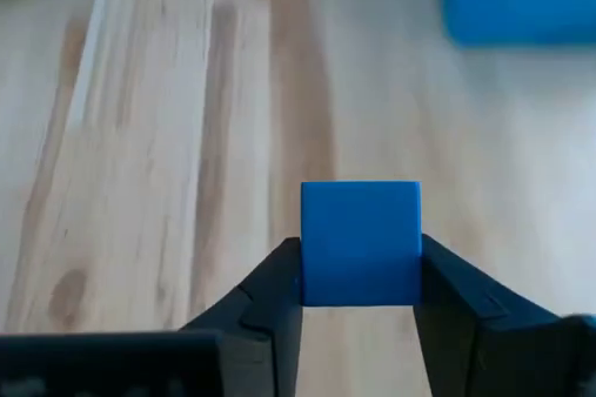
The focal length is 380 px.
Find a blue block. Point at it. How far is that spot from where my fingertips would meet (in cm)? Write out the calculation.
Where the fingertips would meet: pixel (353, 253), depth ≈ 10.9 cm
Blue block: pixel (360, 215), depth ≈ 9.4 cm
Ahead = object depth - fingertip depth = 9.4 - 10.9 = -1.5 cm
Right of the fingertips ≈ 0.0 cm
Down from the fingertips ≈ -1.2 cm
Straight-line distance = sqrt(ahead^2 + right^2 + down^2) = sqrt((-1.5)^2 + 0.0^2 + (-1.2)^2) = 1.9 cm
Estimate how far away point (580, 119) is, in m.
0.281
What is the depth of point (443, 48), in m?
0.295
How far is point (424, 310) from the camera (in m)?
0.086
